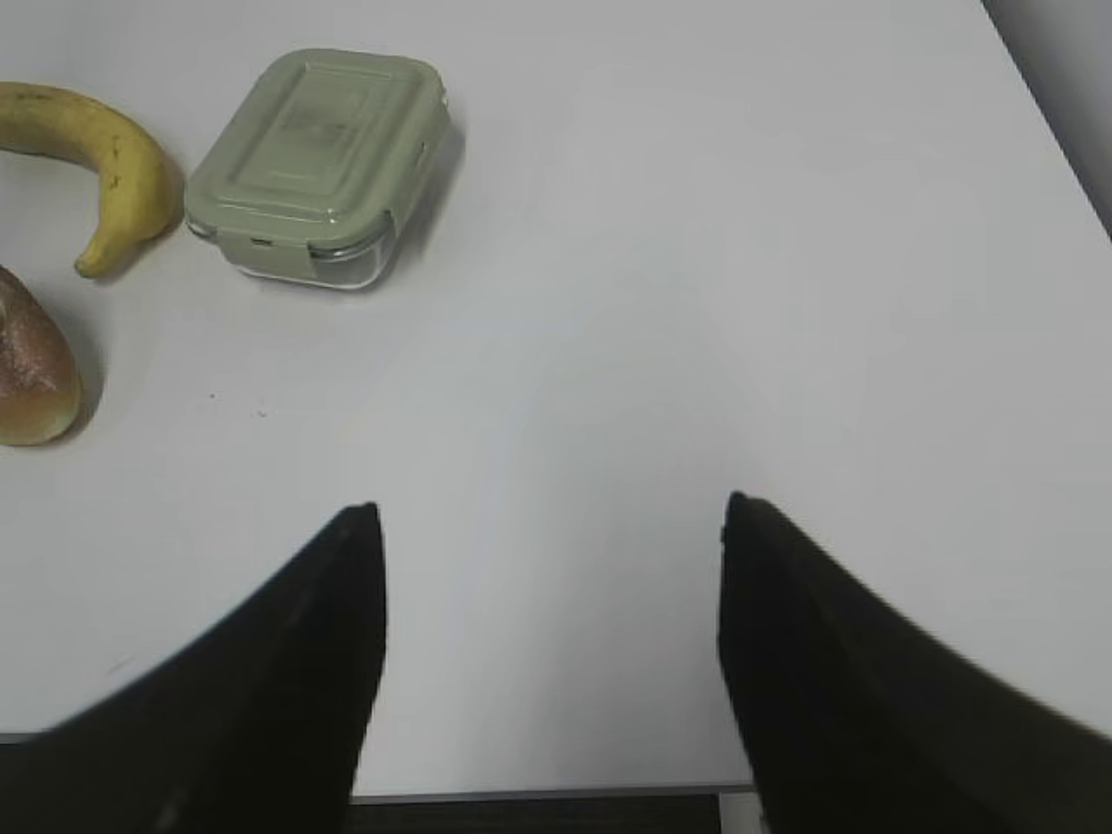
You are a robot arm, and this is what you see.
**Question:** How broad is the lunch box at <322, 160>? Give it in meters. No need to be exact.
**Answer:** ~0.10 m

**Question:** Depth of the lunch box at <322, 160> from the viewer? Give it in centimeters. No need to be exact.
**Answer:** ~40 cm

